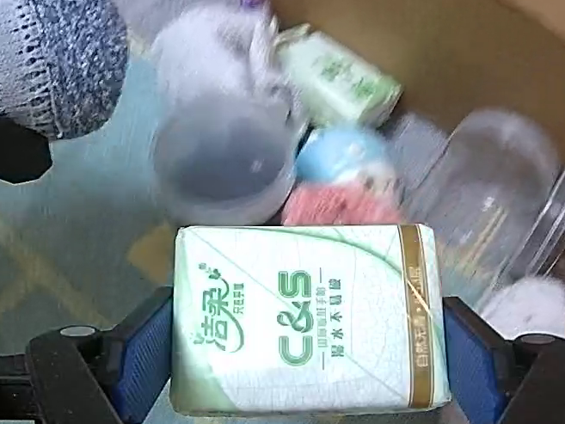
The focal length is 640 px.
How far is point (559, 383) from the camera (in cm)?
8.0
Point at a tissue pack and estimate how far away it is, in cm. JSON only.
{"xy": [306, 320], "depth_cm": 12.8}
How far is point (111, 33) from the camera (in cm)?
15.8
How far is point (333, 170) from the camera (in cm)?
25.9
